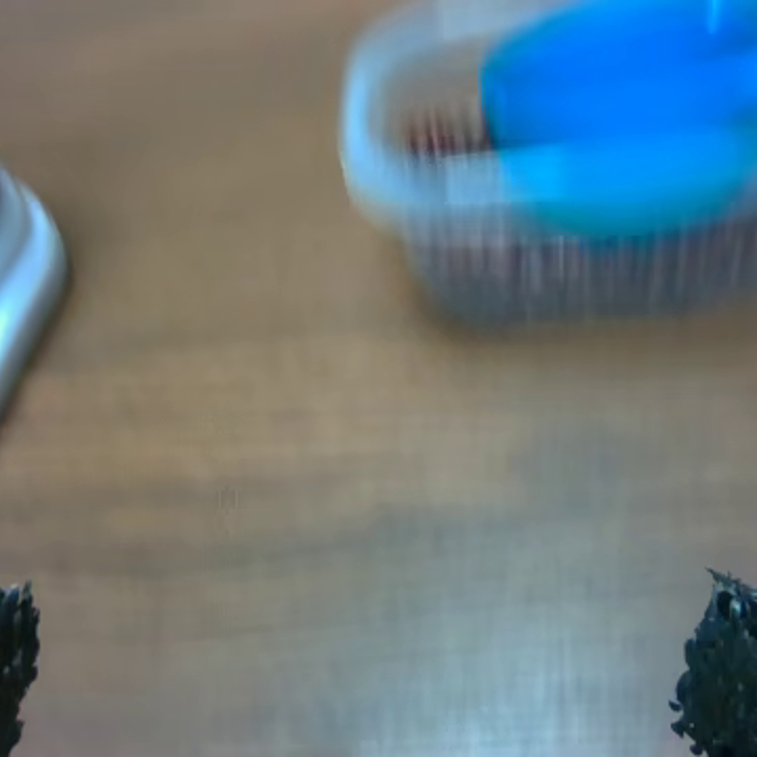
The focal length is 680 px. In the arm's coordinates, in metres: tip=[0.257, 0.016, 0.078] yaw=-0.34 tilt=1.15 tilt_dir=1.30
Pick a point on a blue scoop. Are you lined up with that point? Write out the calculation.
Blue scoop: pixel (701, 101)
Where the gripper would land if lowered vertically: below the picture
Gap right in the picture ≈ 0.085 m
Gap up in the picture ≈ 0.133 m
Picture right, in the arm's axes = (cos(yaw), sin(yaw)) = (cos(-0.34), sin(-0.34)) = (0.943, -0.333)
Picture up, in the arm's axes = (-sin(yaw), cos(yaw)) = (0.333, 0.943)
Move = gap right × picture right + gap up × picture up = 0.085 × (0.943, -0.333) + 0.133 × (0.333, 0.943) = (0.124, 0.097) m
New position = tip + move = (0.257, 0.016) + (0.124, 0.097) = (0.381, 0.113) m
Length of the move = √(0.124² + 0.097²) = 0.157 m
Lined up (within 0.02 m)? 0.157 ≥ 0.02, so no
